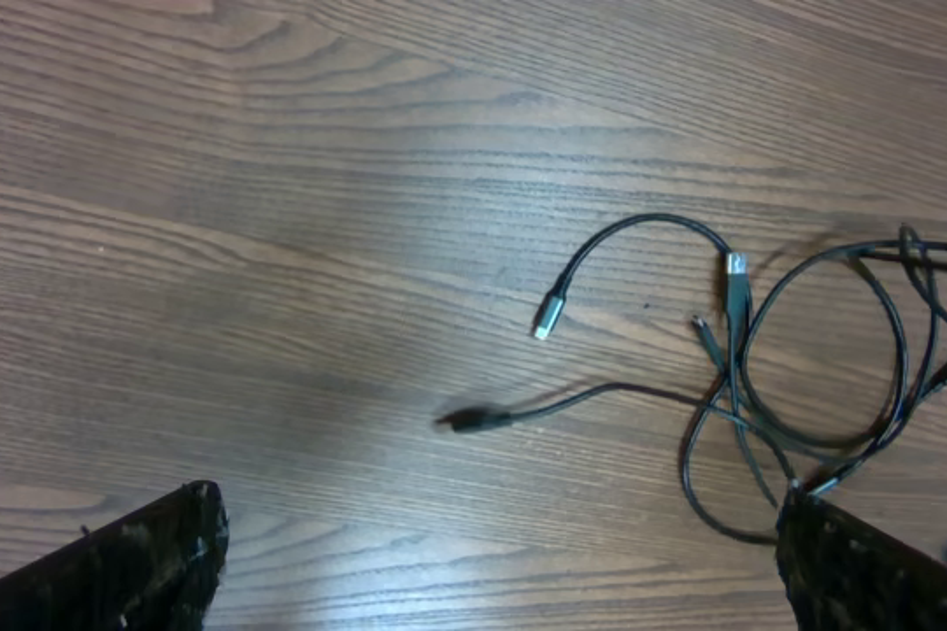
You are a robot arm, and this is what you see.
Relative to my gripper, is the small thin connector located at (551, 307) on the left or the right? Right.
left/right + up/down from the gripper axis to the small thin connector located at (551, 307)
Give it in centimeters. Right by 2.4 centimeters and down by 7.9 centimeters.
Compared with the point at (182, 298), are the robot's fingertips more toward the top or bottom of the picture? Bottom.
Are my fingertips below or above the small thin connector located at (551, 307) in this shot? Below.
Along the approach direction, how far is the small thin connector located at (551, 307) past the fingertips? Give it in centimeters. Roughly 25.0 centimeters.
